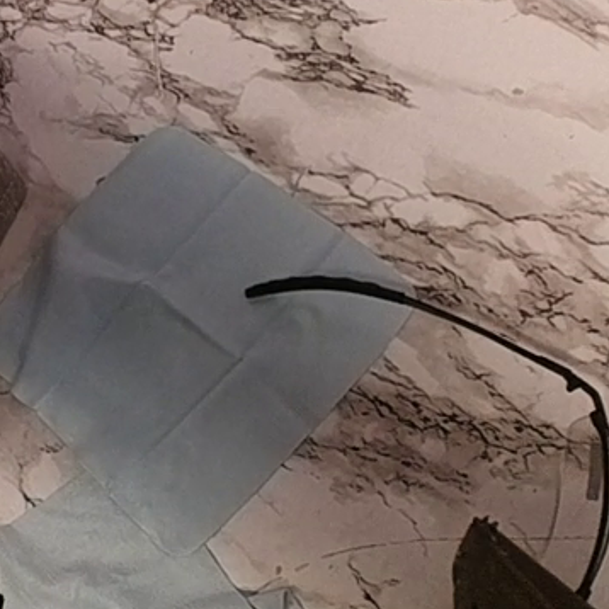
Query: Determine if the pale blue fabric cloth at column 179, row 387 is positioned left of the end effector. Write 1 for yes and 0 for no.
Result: 1
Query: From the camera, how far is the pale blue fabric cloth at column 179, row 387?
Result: I'd say 216 millimeters.
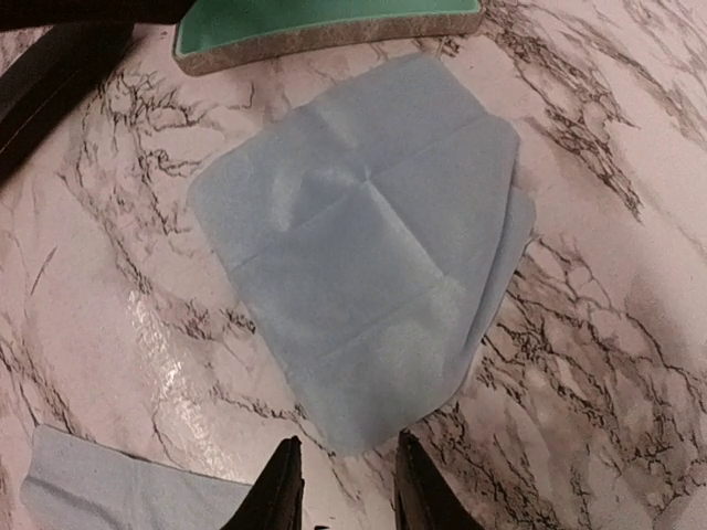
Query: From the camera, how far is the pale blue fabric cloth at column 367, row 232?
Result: I'd say 147 millimeters.
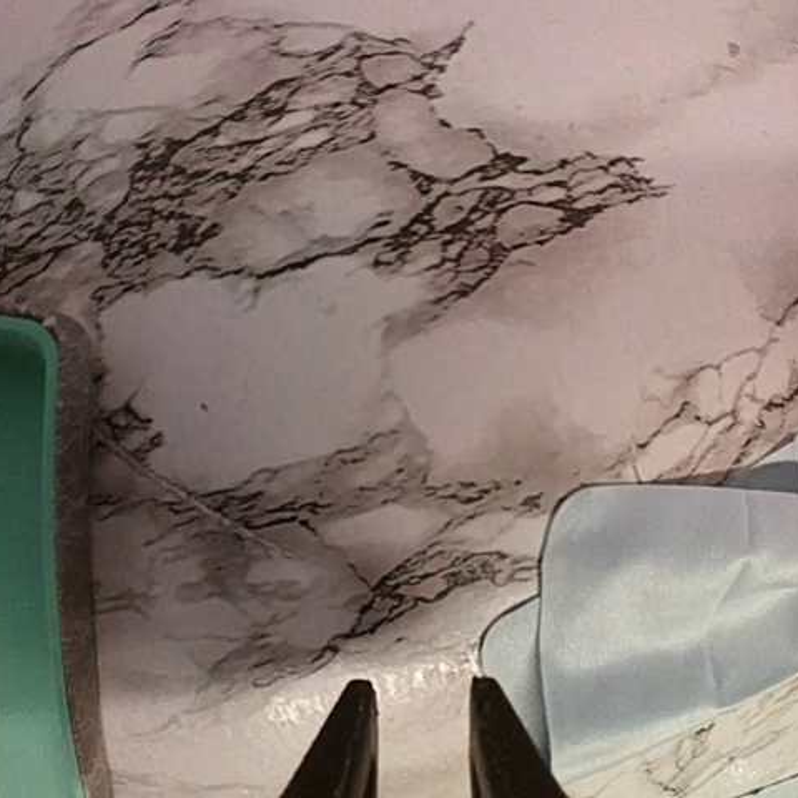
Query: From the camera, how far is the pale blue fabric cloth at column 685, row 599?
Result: I'd say 124 millimeters.
